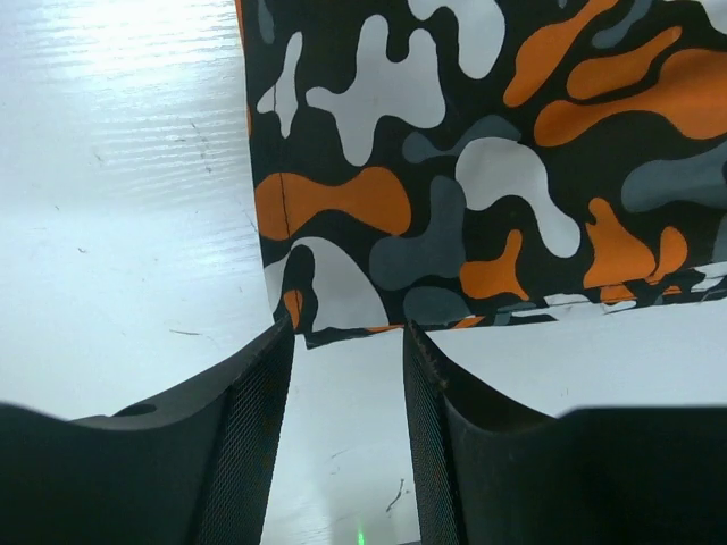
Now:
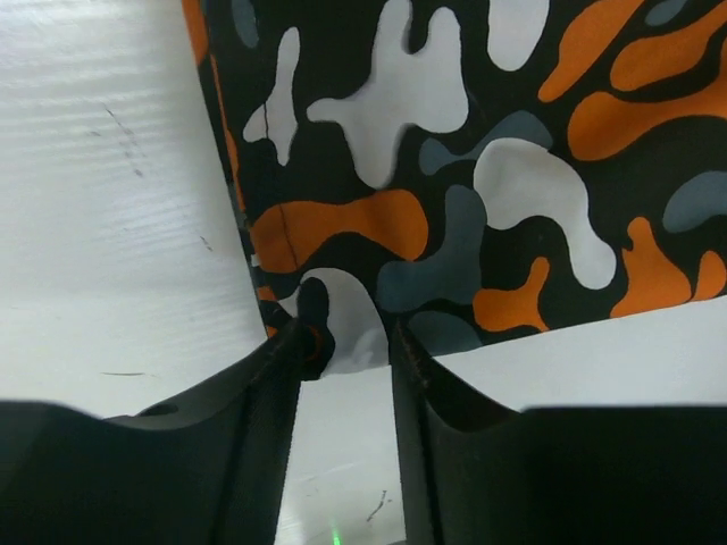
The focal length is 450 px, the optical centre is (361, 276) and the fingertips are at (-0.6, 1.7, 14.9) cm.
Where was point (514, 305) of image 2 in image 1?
[495, 275]
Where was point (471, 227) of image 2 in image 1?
[454, 210]
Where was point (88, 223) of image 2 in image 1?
[169, 204]
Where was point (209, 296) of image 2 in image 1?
[252, 268]
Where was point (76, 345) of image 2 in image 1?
[153, 304]
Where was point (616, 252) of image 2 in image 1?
[579, 225]
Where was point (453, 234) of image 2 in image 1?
[438, 217]
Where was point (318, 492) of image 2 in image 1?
[340, 471]
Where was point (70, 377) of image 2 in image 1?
[147, 332]
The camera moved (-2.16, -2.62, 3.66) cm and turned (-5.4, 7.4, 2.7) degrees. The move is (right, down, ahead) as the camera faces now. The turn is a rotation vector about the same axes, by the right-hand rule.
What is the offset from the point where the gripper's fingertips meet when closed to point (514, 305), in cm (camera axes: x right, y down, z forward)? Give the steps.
In image 1: (495, 275)
Lens distortion: small
With the camera's turn undone = (495, 275) rotated by (5.4, -7.4, -2.7) degrees = (433, 228)
Shift in x = 433 − 514 = -81 px
Pixels from centre = 433 − 361 = 72 px
Depth = (focal length × move right − pixels from centre × move ahead) / shift = (450 × (-2.16) − 72 × 3.66) / (-81) = (-972 − 263.52) / (-81) = -1235.52 / (-81) = 15.3 cm
Right of the camera = (x − centre x) × depth / focal length = (514 − 361) × 15.3 / 450 = 5.2 cm
Down from the camera = (y − centre y) × depth / focal length = (305 − 276) × 15.3 / 450 = 1.0 cm
From the fingertips = (right, down, depth) − fingertips = (5.2, 1.0, 15.3) − (-0.6, 1.7, 14.9) = (5.8, -0.7, 0.4) cm
Is that point where the fingertips would close? no
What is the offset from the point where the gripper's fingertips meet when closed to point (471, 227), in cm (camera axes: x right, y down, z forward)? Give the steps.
In image 1: (454, 210)
Lens distortion: small
With the camera's turn undone = (454, 210) rotated by (5.4, -7.4, -2.7) degrees = (392, 164)
Shift in x = 392 − 471 = -79 px
Pixels from centre = 392 − 361 = 31 px
Depth = (focal length × move right − pixels from centre × move ahead) / shift = (450 × (-2.16) − 31 × 3.66) / (-79) = (-972 − 113.46) / (-79) = -1085.46 / (-79) = 13.7 cm
Right of the camera = (x − centre x) × depth / focal length = (471 − 361) × 13.7 / 450 = 3.3 cm
Down from the camera = (y − centre y) × depth / focal length = (227 − 276) × 13.7 / 450 = -1.5 cm
From the fingertips = (right, down, depth) − fingertips = (3.3, -1.5, 13.7) − (-0.6, 1.7, 14.9) = (3.9, -3.2, -1.2) cm
Is that point where the fingertips would close? no
